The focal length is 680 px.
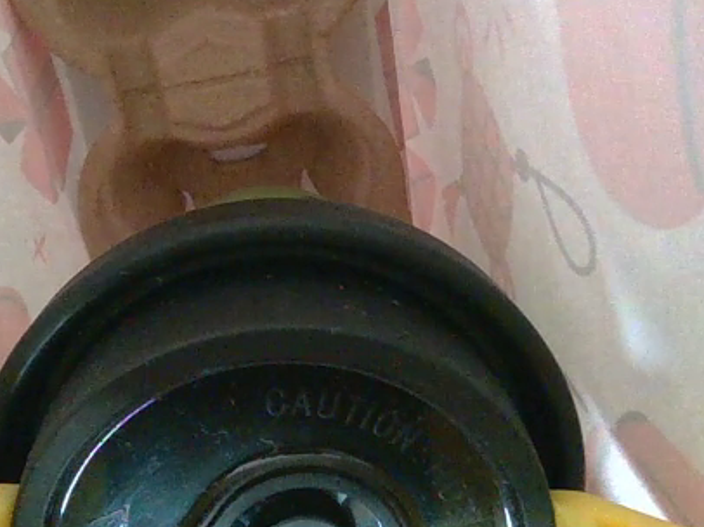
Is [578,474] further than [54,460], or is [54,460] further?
[578,474]

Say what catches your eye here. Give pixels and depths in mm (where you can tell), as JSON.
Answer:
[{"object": "brown cardboard insert", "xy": [208, 35]}, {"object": "coffee", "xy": [278, 451], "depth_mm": 78}]

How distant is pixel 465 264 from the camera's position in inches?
3.54

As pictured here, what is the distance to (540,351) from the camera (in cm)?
9.3

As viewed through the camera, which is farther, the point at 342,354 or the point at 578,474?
the point at 578,474

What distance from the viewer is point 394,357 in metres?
0.075

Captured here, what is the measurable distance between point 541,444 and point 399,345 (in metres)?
0.034

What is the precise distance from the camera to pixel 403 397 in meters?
0.078

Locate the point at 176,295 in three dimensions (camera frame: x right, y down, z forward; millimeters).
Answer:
(-22, 4, 83)

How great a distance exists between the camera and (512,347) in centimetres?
9.2

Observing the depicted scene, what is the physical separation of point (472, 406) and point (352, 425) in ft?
0.045

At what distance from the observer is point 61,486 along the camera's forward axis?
7.5cm

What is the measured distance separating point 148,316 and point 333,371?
0.024 m

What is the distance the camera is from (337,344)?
0.074 metres

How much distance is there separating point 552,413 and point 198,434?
0.048 m

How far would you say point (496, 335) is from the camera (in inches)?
3.61

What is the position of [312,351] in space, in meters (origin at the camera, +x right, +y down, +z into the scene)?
(-0.004, 0.009, 0.074)
